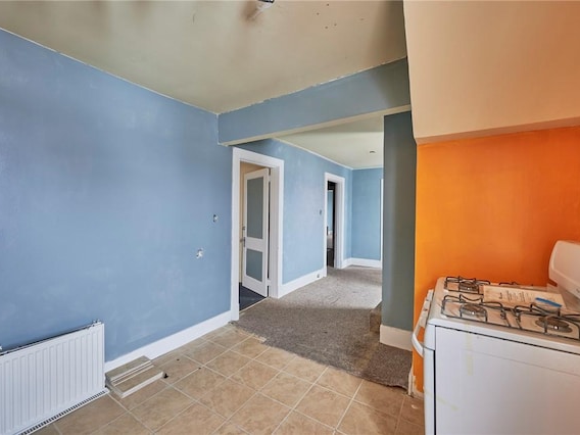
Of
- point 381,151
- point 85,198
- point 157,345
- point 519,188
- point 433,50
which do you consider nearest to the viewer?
point 433,50

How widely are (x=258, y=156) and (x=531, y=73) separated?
270 centimetres

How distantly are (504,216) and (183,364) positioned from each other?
2.67m

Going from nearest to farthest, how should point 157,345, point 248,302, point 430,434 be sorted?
1. point 430,434
2. point 157,345
3. point 248,302

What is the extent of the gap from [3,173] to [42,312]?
2.99ft

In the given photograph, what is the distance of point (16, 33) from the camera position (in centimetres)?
156

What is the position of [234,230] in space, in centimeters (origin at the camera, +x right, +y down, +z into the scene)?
(-66, 15, 308)

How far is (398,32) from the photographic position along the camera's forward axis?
149cm

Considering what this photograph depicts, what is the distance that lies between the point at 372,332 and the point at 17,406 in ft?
9.27

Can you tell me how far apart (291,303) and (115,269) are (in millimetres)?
2327

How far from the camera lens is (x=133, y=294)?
219cm

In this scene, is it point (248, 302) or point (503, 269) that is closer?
point (503, 269)

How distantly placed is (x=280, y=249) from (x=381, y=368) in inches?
83.7

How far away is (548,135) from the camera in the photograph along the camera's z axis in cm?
147

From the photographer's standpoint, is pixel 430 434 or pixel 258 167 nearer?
pixel 430 434

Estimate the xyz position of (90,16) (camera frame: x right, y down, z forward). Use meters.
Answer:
(-1.09, -1.10, 1.41)

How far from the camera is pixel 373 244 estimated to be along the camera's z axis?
245 inches

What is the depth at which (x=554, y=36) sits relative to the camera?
1.07 m

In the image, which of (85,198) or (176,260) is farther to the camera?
(176,260)

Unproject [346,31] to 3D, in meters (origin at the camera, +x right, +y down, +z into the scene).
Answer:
(0.33, -1.07, 1.50)

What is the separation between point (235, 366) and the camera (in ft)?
7.34

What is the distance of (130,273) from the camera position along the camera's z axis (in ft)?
7.11

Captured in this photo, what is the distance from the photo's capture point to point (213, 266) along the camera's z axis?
2.90m
